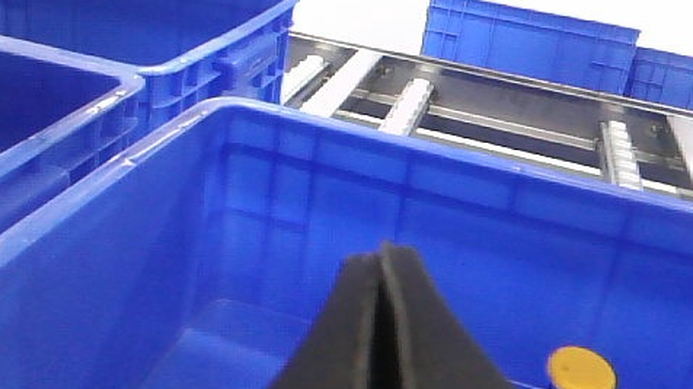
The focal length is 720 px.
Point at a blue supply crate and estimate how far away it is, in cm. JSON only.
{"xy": [473, 31], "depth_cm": 150.6}
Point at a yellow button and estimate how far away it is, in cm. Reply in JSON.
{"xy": [580, 372], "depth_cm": 40.8}
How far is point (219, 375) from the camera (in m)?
0.47
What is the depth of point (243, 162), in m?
0.50
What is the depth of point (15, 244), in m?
0.31
